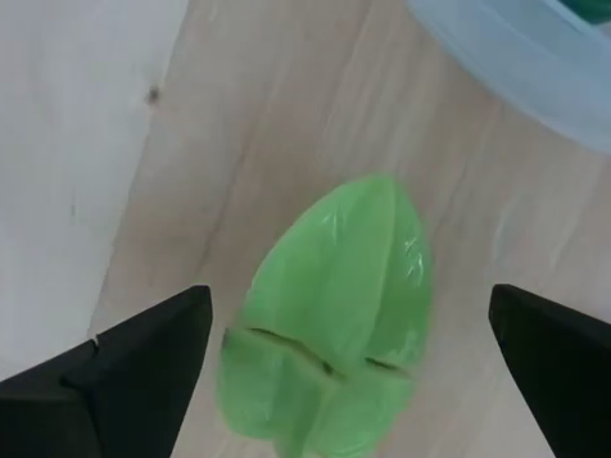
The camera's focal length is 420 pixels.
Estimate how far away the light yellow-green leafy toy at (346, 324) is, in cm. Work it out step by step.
Actual span ≈ 5.0 cm
Endpoints: (254, 277), (419, 361)
Span in pixels = sqrt((419 - 254)^2 + (361 - 277)^2) = 185 px
Distance from the camera = focal length * actual span / span in pixels = 420 * 5.0 / 185 = 11.4 cm
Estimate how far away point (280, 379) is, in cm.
10.5
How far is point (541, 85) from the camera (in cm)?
12.9
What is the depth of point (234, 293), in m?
0.131
